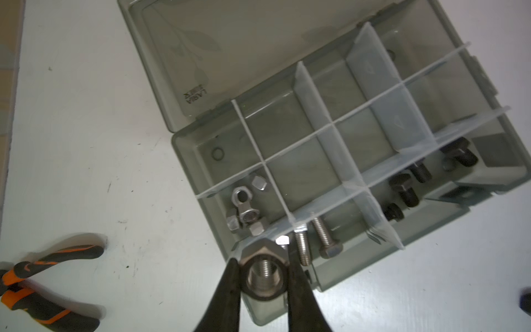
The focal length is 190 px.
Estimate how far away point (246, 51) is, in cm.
23.1
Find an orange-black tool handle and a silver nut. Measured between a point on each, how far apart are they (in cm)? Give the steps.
Orange-black tool handle: at (87, 251), depth ≈ 21.8 cm
Silver nut: at (233, 223), depth ≈ 20.3 cm
Difference in the image plane ≈ 17.8 cm
Depth difference = 21.8 − 20.3 = 1.5 cm
Distance = √(difference in the image plane² + depth difference²) = √(17.8² + 1.5²) = 17.9 cm
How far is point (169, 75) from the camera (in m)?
0.227
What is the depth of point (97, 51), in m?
0.250
